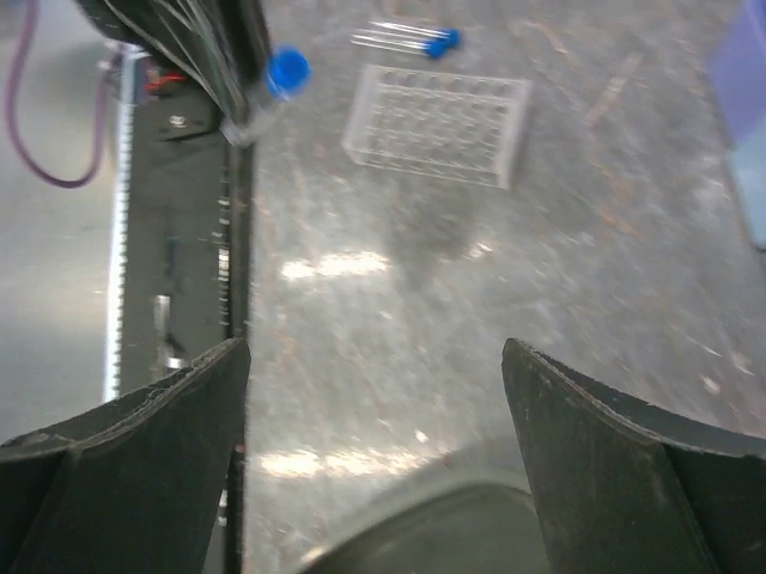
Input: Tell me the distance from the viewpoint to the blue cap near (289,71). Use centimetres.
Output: Close to 16.7 cm.
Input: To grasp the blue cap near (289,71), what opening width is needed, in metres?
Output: Maybe 0.015 m.
